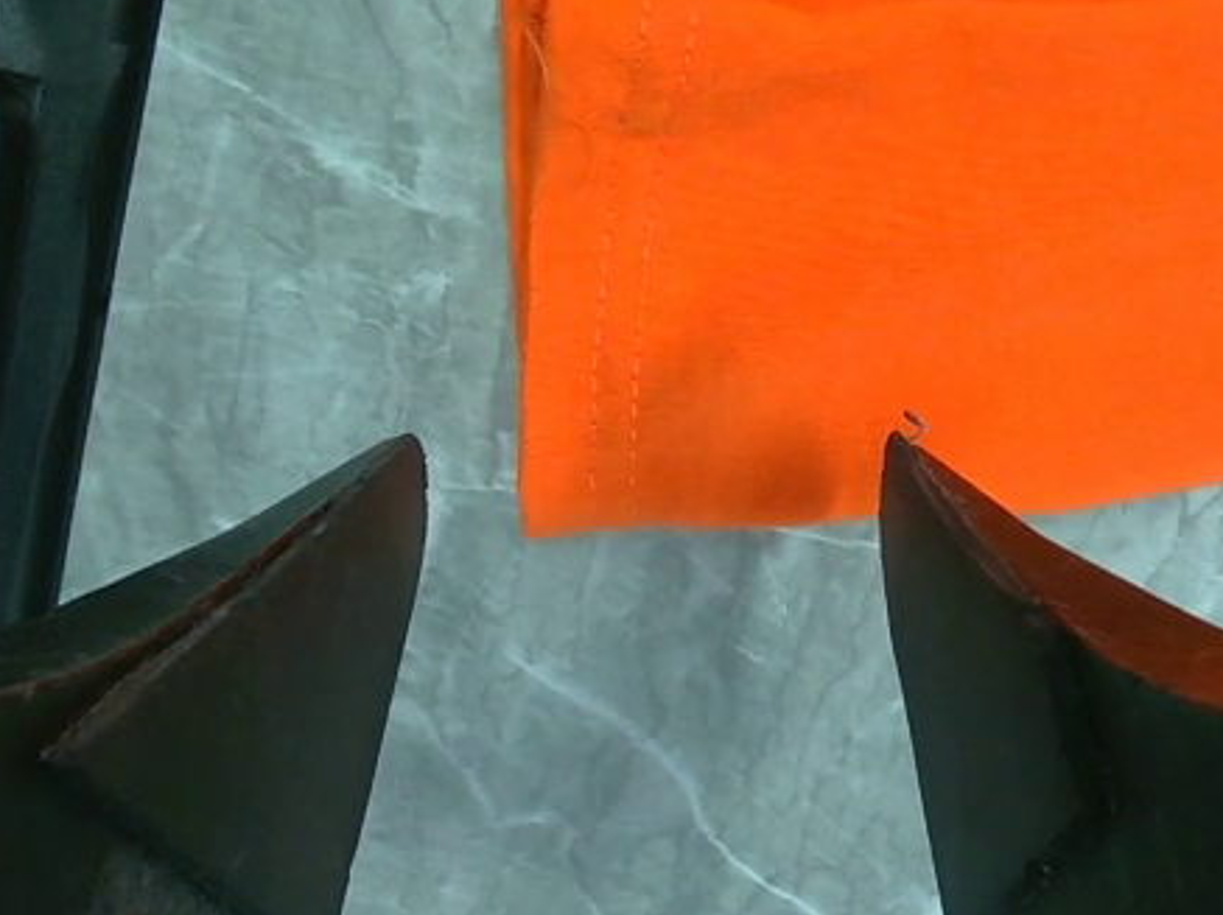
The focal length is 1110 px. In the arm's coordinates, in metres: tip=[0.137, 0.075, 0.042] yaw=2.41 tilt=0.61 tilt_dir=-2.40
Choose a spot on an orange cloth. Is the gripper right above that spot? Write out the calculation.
Orange cloth: pixel (1034, 57)
Where the gripper would land: (642, 395)
Error right in the picture ≈ 0.062 m
Error up in the picture ≈ 0.053 m
Picture right, in the arm's axes = (cos(yaw), sin(yaw)) = (cos(2.41), sin(2.41)) = (-0.744, 0.668)
Picture up, in the arm's axes = (-sin(yaw), cos(yaw)) = (-0.668, -0.744)
Move = error right × picture right + error up × picture up = 0.062 × (-0.744, 0.668) + 0.053 × (-0.668, -0.744) = (-0.082, 0.002) m
Goal = tip + move = (0.137, 0.075) + (-0.082, 0.002) = (0.055, 0.077) m
Distance to move = √((-0.082)² + 0.002²) = 0.082 m
Lined up (within 0.02 m)? 0.082 ≥ 0.02, so no
